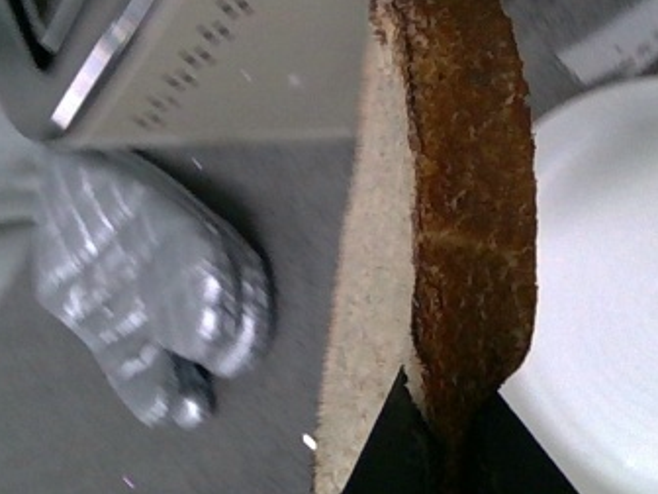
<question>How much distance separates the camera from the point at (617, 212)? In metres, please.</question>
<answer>I'd say 0.320 metres.</answer>
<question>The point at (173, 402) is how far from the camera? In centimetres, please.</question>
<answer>The camera is 54.0 centimetres from the point at (173, 402).</answer>
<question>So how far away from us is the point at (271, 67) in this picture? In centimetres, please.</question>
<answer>30.4 centimetres or so.</answer>
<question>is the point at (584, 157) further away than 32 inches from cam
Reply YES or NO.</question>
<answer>NO</answer>
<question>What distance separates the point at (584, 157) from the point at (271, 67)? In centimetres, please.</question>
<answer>approx 13.5 centimetres</answer>
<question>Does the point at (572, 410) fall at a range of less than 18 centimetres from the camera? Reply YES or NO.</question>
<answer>NO</answer>
